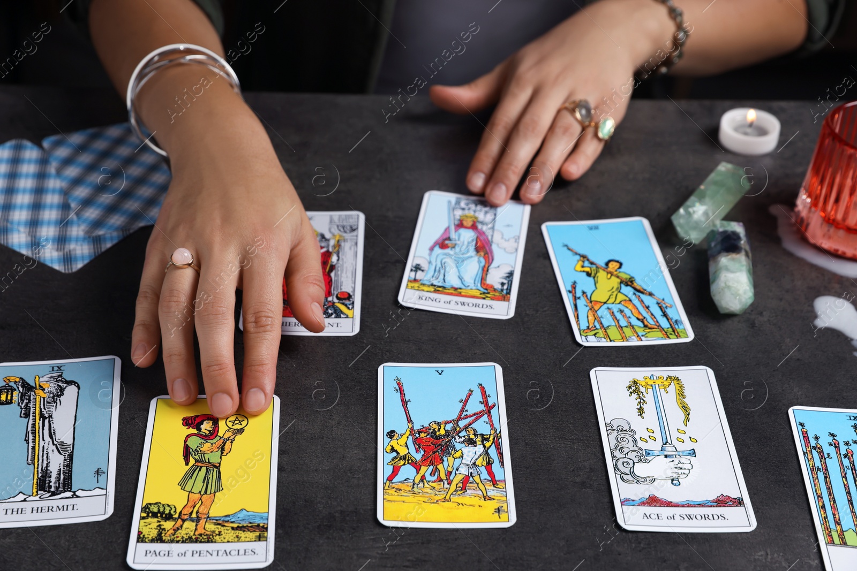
* **the polished stone at pixel (730, 267) ↔ the silver bangle bracelet at pixel (165, 61) distance:** 384 millimetres
* **range to the polished stone at pixel (730, 267):** 493 millimetres
* **true distance the spot at pixel (260, 53) to the spot at pixel (360, 136):** 258 millimetres
* **the lit tealight candle at pixel (749, 131)–the tarot card at pixel (670, 450) distance:** 275 millimetres
